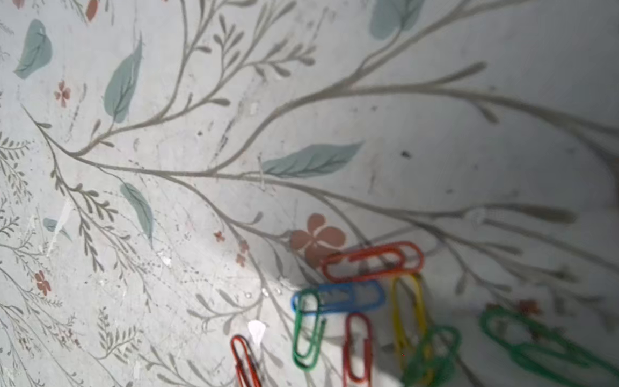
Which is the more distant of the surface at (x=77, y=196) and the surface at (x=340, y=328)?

The surface at (x=77, y=196).

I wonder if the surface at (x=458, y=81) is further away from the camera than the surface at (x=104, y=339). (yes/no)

No.

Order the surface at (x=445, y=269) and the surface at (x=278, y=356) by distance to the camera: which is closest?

The surface at (x=445, y=269).

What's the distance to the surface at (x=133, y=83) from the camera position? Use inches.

4.9 inches.

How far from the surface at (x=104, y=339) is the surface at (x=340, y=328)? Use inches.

4.7 inches.

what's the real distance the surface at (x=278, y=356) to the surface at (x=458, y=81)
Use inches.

3.5 inches.

